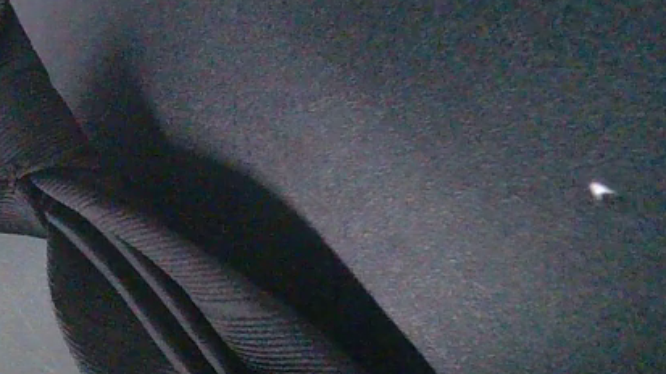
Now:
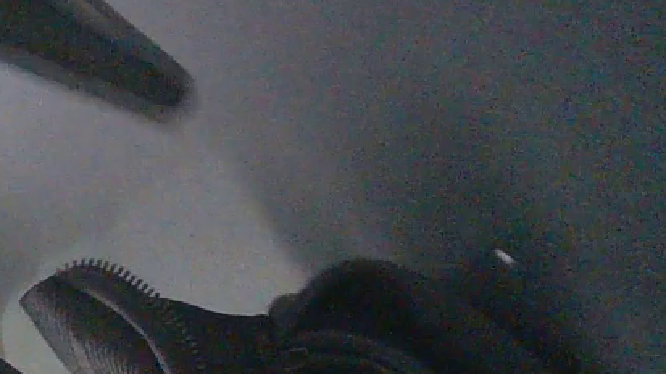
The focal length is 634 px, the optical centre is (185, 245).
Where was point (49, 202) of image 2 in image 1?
out of view
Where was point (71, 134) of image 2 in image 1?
out of view
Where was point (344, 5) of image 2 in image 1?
out of view
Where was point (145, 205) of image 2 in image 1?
hidden
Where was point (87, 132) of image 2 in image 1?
out of view
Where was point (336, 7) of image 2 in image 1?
out of view
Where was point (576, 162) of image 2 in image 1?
out of view
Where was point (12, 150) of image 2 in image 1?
out of view
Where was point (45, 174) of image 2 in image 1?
out of view
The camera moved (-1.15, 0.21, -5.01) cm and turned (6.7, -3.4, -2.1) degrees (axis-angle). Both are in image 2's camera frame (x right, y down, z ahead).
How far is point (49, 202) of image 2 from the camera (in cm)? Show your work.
In image 1: out of view, so can't triangulate
Depth ~ 25.8 cm
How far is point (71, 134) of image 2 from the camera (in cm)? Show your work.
In image 1: out of view, so can't triangulate
Depth ~ 24.1 cm
